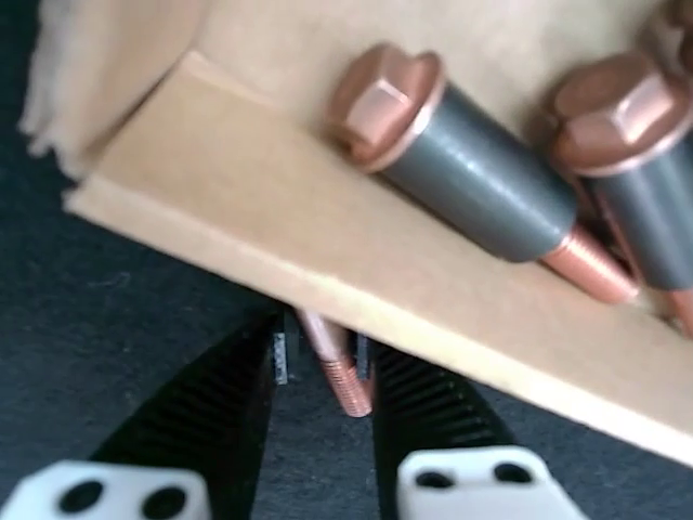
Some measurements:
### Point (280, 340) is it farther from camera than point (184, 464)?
yes

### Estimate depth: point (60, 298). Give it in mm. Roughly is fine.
125

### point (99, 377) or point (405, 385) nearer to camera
point (405, 385)

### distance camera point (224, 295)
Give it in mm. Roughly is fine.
125

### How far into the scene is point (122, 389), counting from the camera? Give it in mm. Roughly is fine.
139

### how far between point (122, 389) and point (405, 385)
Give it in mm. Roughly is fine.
86

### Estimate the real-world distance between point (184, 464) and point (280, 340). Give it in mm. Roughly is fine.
45

